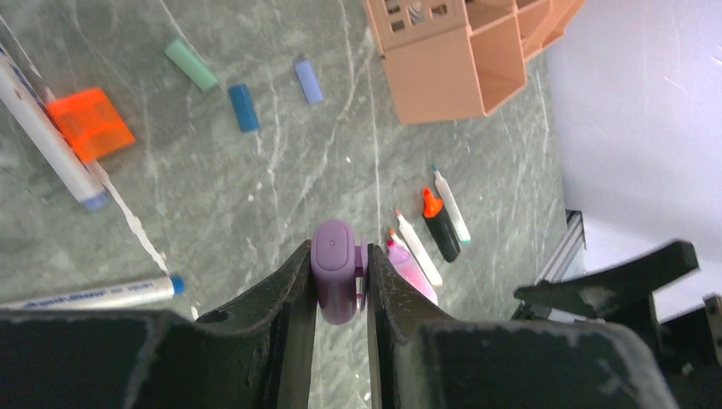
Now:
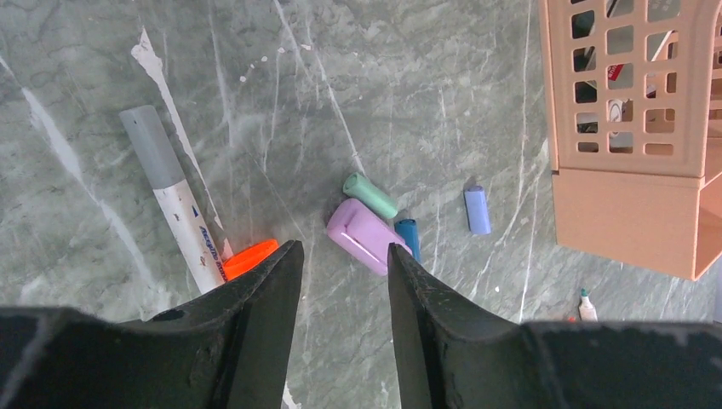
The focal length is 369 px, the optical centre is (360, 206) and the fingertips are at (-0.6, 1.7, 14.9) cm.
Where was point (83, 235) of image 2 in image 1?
out of view
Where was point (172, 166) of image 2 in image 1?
out of view
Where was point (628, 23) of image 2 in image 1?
out of view
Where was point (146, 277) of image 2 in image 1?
out of view
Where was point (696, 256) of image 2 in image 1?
[482, 94]
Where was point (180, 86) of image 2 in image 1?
out of view
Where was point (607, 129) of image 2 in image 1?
[405, 4]
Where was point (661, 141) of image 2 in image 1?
[438, 2]
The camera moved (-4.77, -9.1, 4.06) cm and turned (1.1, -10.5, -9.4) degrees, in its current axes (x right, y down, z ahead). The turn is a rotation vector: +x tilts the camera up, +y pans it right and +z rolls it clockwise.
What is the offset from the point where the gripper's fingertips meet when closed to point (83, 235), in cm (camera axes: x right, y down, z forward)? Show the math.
Same point in image 1: out of view, so can't triangulate
Depth by eye ≈ 13.7 cm
Right of the camera = (x - centre x) * depth / focal length = (83 - 360) * 13.7 / 369 = -10.3 cm
Down from the camera = (y - centre y) * depth / focal length = (235 - 206) * 13.7 / 369 = 1.1 cm
From the fingertips = (right, down, depth) - fingertips = (-10.3, 1.1, 13.7) - (-0.6, 1.7, 14.9) = (-9.7, -0.6, -1.2) cm
Would the fingertips close on that exact spot? no
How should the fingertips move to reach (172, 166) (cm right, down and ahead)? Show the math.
Same point in image 1: out of view, so can't triangulate
Depth by eye ≈ 14.1 cm
Right of the camera = (x - centre x) * depth / focal length = (172 - 360) * 14.1 / 369 = -7.2 cm
Down from the camera = (y - centre y) * depth / focal length = (166 - 206) * 14.1 / 369 = -1.5 cm
From the fingertips = (right, down, depth) - fingertips = (-7.2, -1.5, 14.1) - (-0.6, 1.7, 14.9) = (-6.6, -3.2, -0.8) cm
Would the fingertips close on that exact spot? no
